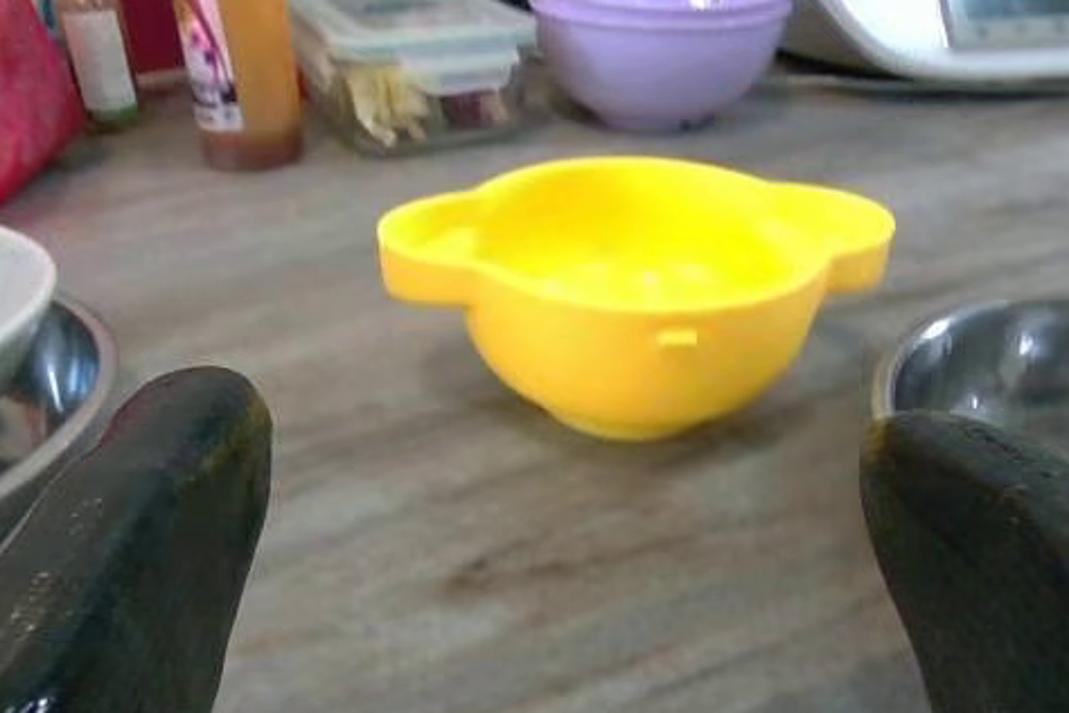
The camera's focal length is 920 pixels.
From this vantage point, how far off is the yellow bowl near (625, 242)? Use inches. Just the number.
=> 11.8
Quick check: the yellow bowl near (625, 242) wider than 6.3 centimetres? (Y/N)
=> Y
